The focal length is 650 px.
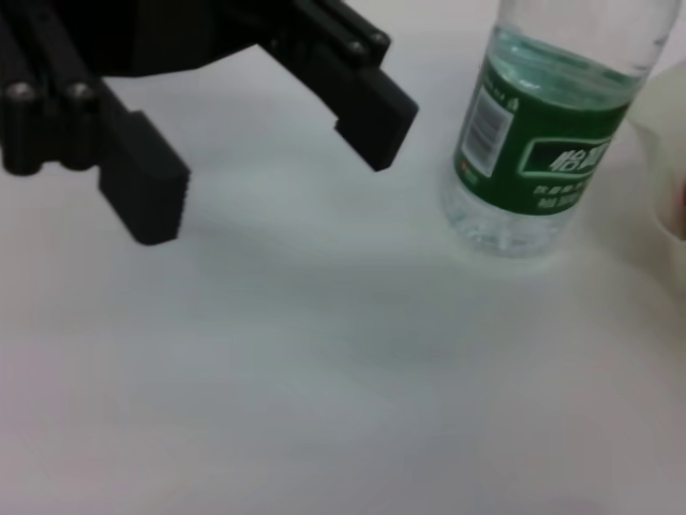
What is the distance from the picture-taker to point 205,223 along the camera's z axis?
0.945ft

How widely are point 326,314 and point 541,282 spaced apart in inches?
3.89

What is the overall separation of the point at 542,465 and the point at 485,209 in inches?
4.20

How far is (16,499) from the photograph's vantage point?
0.665ft

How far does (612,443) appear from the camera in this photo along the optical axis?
24.1 cm

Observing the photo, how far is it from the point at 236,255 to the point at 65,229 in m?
0.072

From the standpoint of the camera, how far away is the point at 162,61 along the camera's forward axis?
0.612 feet

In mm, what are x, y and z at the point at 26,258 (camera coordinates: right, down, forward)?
(-130, 0, 264)

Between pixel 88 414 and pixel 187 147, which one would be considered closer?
pixel 88 414

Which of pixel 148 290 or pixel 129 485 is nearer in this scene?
pixel 129 485

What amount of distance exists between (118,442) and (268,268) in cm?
9.1

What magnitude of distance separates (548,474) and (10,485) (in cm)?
17.8

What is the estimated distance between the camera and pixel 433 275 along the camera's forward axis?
284 mm

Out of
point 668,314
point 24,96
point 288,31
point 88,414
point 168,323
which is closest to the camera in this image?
point 24,96

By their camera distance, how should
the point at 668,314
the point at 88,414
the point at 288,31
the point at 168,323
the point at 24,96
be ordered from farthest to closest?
1. the point at 668,314
2. the point at 168,323
3. the point at 88,414
4. the point at 288,31
5. the point at 24,96

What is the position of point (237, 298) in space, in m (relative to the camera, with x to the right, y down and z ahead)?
(-0.046, 0.016, 0.263)

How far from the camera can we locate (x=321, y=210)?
30.2 cm

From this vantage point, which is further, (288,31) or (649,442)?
(649,442)

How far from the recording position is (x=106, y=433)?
8.65 inches

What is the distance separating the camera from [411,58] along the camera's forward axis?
1.303ft

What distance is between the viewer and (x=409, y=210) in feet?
1.014

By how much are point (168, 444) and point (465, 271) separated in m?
0.143

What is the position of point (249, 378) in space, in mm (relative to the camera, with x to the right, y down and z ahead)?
(-37, 44, 240)
